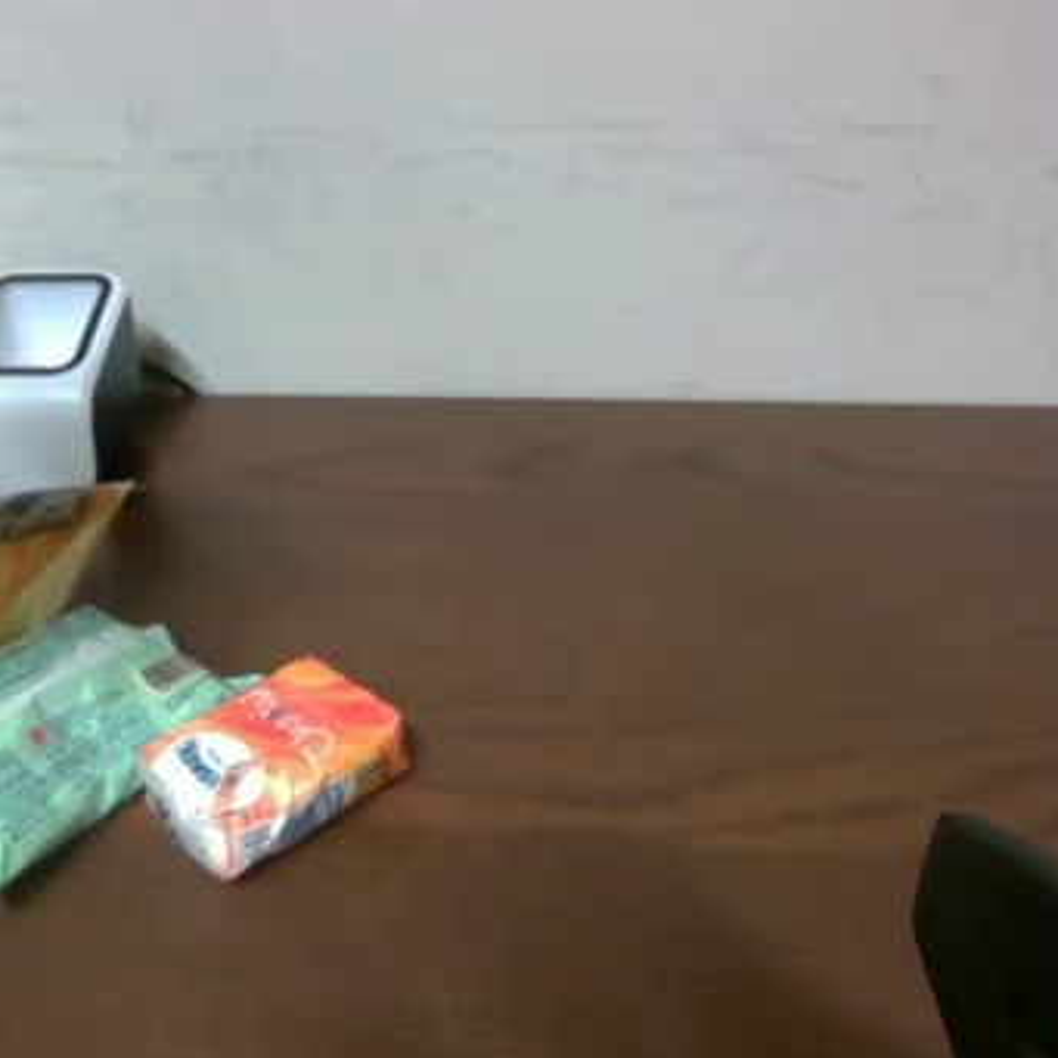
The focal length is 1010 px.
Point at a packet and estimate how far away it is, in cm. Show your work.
Location: (259, 771)
Edges: (170, 823), (379, 702)
Span in pixels = √((379 − 170)² + (823 − 702)²) = 241 px
True span ≈ 7.6 cm
Depth = focal length × true span / span in pixels = 1010 × 7.6 / 241 = 31.9 cm
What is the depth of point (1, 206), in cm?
57.8
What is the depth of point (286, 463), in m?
0.541
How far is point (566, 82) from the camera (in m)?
0.519
